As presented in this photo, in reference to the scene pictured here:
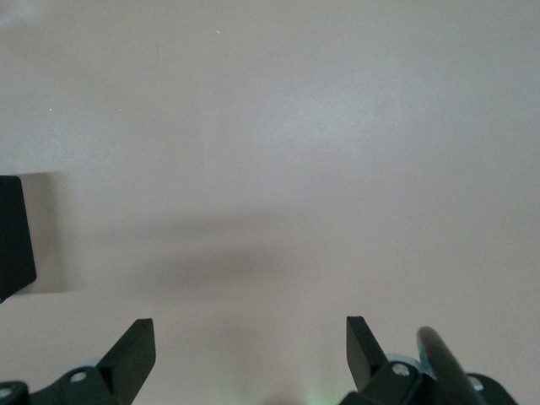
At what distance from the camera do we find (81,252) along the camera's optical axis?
67.0cm

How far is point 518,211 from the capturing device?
0.632 m

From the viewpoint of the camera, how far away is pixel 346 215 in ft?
2.113

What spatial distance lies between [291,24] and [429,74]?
0.272 meters

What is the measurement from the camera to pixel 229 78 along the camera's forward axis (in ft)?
2.018

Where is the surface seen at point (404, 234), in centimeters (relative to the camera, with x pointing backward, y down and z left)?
(-64.6, 6.2, -26.3)

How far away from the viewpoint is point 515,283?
652 millimetres

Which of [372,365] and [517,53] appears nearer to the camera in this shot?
[372,365]

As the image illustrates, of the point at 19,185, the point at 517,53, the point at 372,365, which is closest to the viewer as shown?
the point at 372,365

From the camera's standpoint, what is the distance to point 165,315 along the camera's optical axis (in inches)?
26.93

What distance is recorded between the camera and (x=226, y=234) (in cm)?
65.6

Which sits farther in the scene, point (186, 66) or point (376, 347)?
point (186, 66)

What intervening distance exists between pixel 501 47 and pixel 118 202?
78.5 centimetres

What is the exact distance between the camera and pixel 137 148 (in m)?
0.638

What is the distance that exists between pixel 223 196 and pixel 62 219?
33.5 cm

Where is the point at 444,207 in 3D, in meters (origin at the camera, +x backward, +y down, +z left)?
(-0.636, 0.006, -0.337)

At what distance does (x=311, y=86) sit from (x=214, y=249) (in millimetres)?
369

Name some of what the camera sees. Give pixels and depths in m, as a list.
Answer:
- box (13, 236): 0.608 m
